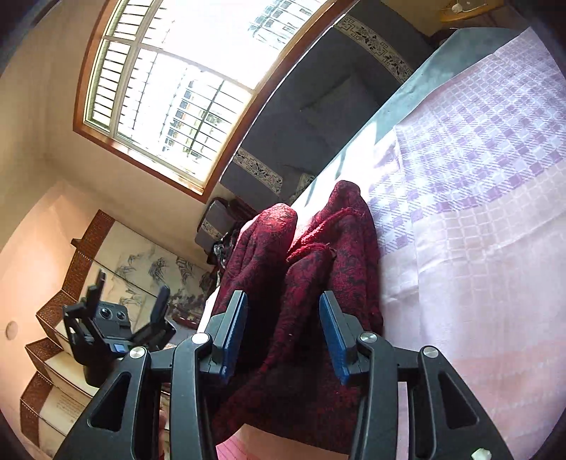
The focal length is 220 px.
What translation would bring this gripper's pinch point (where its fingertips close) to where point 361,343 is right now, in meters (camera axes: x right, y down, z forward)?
(0.030, 0.004, -0.055)

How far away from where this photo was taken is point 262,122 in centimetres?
108.3

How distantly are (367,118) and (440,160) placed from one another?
2.891 feet

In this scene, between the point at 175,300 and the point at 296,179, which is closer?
the point at 296,179

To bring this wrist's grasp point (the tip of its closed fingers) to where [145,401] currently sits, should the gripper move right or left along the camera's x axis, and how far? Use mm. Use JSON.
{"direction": "left", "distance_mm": 48}

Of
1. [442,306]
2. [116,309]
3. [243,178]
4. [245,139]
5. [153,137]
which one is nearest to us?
[442,306]

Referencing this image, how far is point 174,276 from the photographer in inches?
77.50

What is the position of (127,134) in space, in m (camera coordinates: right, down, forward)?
(-1.487, -1.021, 1.520)

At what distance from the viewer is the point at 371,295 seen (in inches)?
6.38

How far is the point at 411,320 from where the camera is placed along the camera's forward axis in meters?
0.132

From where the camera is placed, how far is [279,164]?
4.006 feet

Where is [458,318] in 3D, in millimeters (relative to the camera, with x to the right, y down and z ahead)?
(103, 46, 90)

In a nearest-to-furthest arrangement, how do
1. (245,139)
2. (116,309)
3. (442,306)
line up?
(442,306) < (116,309) < (245,139)

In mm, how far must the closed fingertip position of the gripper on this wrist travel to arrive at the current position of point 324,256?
58

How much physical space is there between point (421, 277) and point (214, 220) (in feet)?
5.491

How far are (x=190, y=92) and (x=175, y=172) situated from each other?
706 mm

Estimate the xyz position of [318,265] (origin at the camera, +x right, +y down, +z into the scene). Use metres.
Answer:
(0.027, 0.019, 0.165)

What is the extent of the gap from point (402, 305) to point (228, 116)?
170.2cm

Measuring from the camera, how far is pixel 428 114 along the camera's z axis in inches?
7.49

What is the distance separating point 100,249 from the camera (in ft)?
5.291

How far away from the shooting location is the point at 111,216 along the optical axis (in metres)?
1.771

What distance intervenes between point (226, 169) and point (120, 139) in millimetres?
1263

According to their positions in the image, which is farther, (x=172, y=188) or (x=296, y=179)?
(x=172, y=188)

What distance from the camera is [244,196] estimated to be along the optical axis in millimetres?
1449

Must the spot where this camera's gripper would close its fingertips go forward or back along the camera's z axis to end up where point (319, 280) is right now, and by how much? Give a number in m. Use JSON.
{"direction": "forward", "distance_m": 0.031}

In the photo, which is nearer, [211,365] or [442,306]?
[211,365]

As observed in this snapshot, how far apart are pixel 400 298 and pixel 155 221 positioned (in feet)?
7.084
